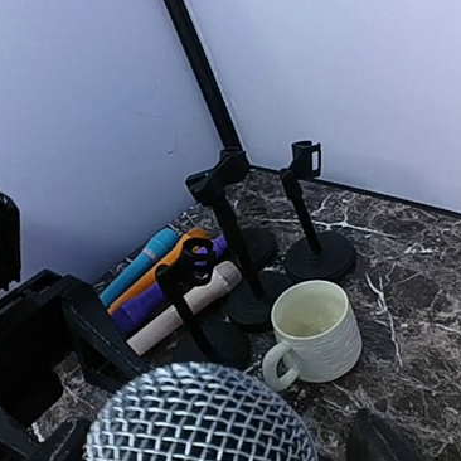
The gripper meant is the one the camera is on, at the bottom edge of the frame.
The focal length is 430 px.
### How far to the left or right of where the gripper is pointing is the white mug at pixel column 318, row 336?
Right 101 mm

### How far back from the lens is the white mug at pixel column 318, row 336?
440 mm

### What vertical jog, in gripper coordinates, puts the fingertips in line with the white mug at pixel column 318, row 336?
Down 213 mm

